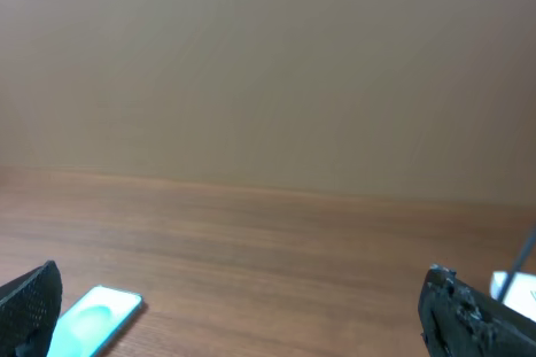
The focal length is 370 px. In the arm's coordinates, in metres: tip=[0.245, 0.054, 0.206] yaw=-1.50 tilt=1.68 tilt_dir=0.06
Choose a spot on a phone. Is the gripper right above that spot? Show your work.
Phone: pixel (106, 309)
Spot straight below the gripper: below the image
Offset right in the image ≈ -0.157 m
Offset up in the image ≈ 0.238 m
Image right, in the arm's axes = (cos(yaw), sin(yaw)) = (cos(-1.50), sin(-1.50)) = (0.071, -0.997)
Image up, in the arm's axes = (-sin(yaw), cos(yaw)) = (0.997, 0.071)
Move = offset right * image right + offset up * image up = -0.157 * (0.071, -0.997) + 0.238 * (0.997, 0.071) = (0.226, 0.173) m
New position = tip + move = (0.245, 0.054) + (0.226, 0.173) = (0.471, 0.227) m
Distance to move = sqrt(0.226^2 + 0.173^2) = 0.285 m
Lined up (within 0.02 m)? 0.285 >= 0.02, so no
